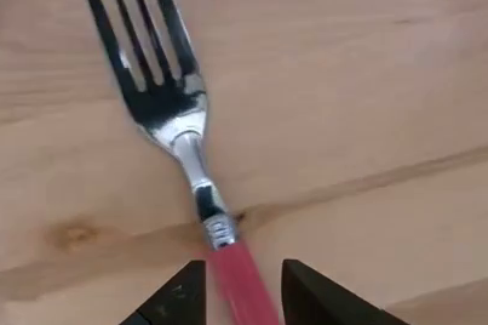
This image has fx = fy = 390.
1. In a straight line, how far is the fork at [176, 124] from the fingertips, in centimetres? Use a full sentence.
The fork at [176, 124] is located 6.4 cm from the end effector's fingertips.
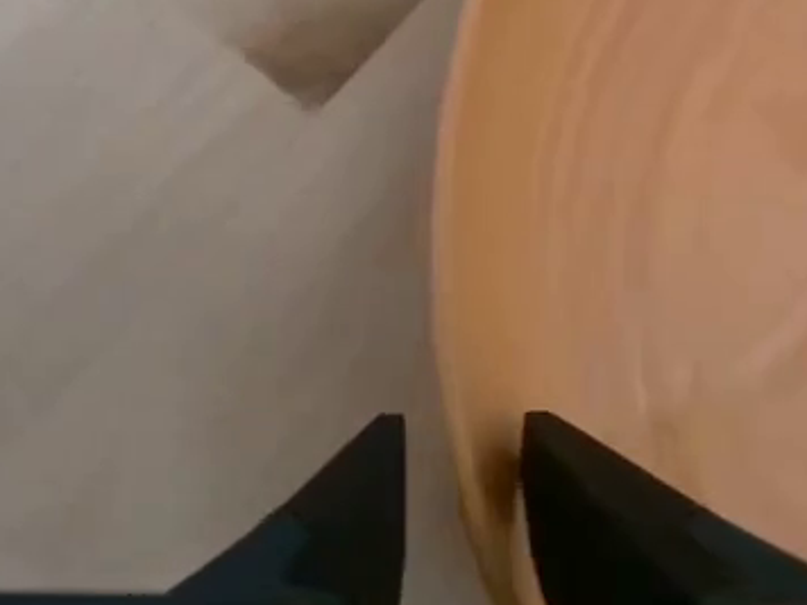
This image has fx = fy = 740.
2. In a straight line, how far is the plate at [794, 245] from the fingertips, in centimetres? Use a full sentence.
The plate at [794, 245] is located 6.4 cm from the end effector's fingertips.
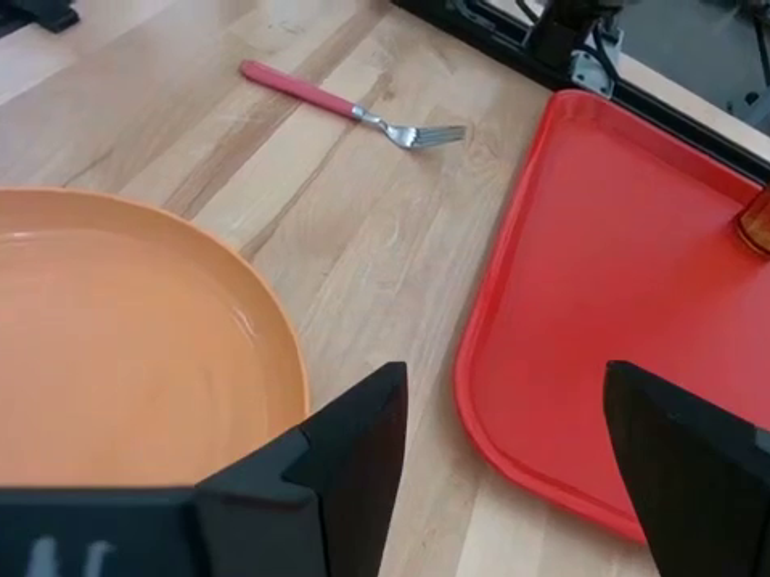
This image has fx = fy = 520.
3. In a straight line, how far is the plate at [82, 354] from the fingertips, in centimetres? Use a full sentence.
The plate at [82, 354] is located 25.2 cm from the end effector's fingertips.
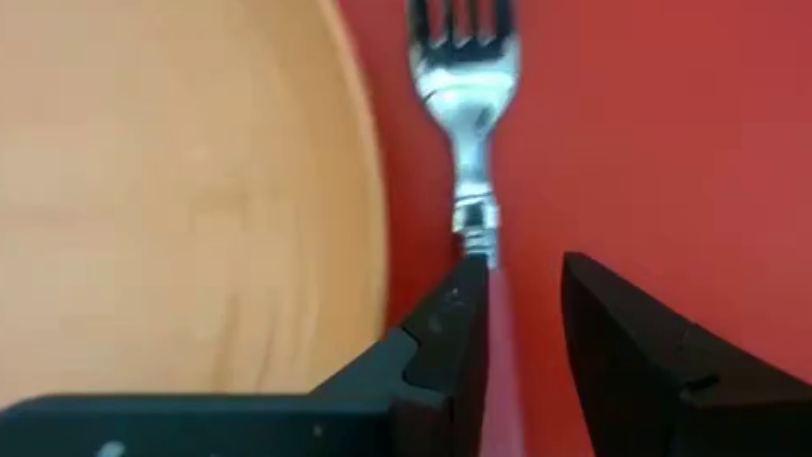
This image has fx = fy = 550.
4. In a straight line, how far is the fork at [463, 65] from the fingertips, in centimetres? Use a full sentence.
The fork at [463, 65] is located 5.9 cm from the end effector's fingertips.
